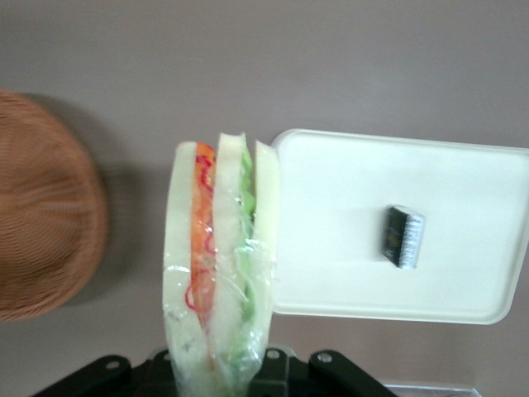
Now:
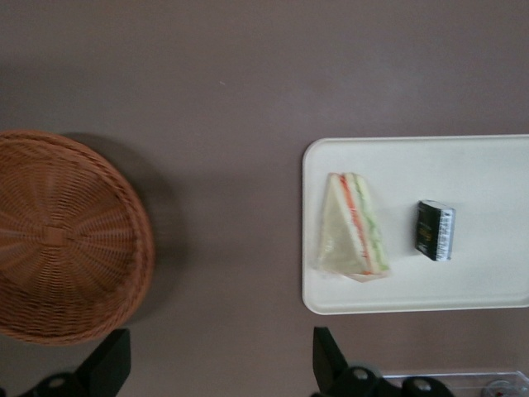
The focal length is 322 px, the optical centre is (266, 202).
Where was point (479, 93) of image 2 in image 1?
[461, 101]
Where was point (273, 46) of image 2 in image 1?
[253, 27]
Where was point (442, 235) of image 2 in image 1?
[409, 242]
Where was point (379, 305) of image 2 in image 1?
[340, 309]
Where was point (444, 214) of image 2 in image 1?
[412, 220]
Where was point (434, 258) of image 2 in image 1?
[398, 265]
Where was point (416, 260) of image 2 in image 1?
[380, 266]
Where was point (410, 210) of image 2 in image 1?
[380, 213]
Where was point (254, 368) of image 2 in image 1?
hidden
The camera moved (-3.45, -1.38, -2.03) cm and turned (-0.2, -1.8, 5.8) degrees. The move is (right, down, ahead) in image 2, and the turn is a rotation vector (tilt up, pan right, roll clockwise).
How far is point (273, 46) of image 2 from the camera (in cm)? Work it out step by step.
In image 1: (253, 27)
Lens distortion: small
Without the rotation = (253, 27) rotated by (0.2, 1.8, -5.8) degrees = (245, 28)
Disparity in x = 245 − 273 = -28 px
Pixels from centre = 245 − 266 = -21 px
Depth = (focal length × move right − pixels from centre × move ahead) / disparity = (322 × (-3.45) − (-21) × (-2.03)) / (-28) = (-1110.9 − 42.63) / (-28) = -1153.53 / (-28) = 41.2 cm
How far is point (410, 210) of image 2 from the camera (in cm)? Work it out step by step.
In image 1: (380, 213)
Lens distortion: small
Without the rotation = (380, 213) rotated by (0.2, 1.8, -5.8) degrees = (392, 200)
Disparity in x = 392 − 410 = -18 px
Pixels from centre = 392 − 266 = 126 px
Depth = (focal length × move right − pixels from centre × move ahead) / disparity = (322 × (-3.45) − 126 × (-2.03)) / (-18) = (-1110.9 − (-255.78)) / (-18) = -855.12 / (-18) = 47.5 cm
